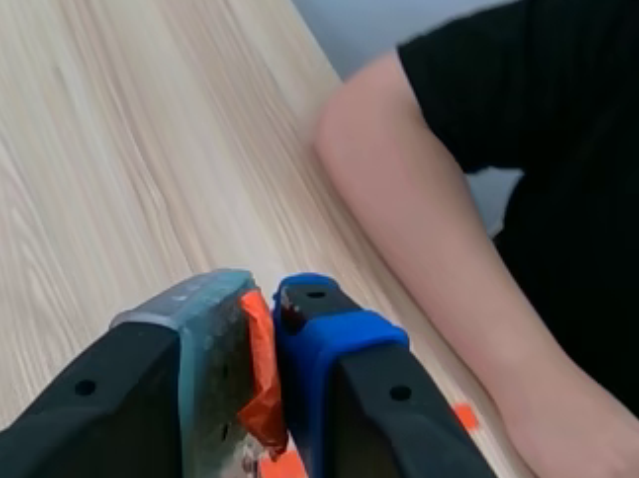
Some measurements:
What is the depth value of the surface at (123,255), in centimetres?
Approximately 50 cm
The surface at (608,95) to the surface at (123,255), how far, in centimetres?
Approximately 36 cm
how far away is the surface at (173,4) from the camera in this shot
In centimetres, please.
Approximately 71 cm
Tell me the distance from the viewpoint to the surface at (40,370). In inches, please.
Approximately 17 in
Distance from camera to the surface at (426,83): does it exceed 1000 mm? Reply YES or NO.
NO
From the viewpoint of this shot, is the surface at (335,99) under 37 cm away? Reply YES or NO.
NO
